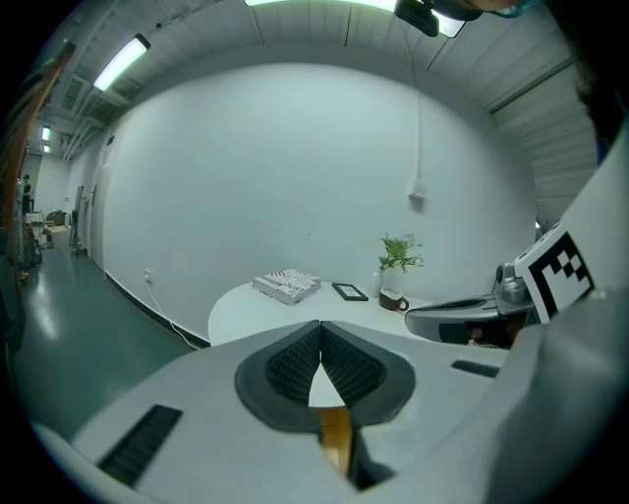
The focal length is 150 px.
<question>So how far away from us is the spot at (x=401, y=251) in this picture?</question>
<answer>That's 22.9 inches.</answer>
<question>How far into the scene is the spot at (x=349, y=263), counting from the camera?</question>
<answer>29.2 inches.</answer>
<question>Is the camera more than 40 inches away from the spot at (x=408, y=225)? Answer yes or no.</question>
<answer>no</answer>
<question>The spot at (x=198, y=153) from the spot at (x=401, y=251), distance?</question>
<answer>50.4 inches or so.</answer>
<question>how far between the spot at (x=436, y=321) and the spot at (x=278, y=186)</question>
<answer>approx 30.7 inches</answer>
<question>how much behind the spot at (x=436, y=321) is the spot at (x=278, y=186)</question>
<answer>Estimated 23.8 inches.</answer>
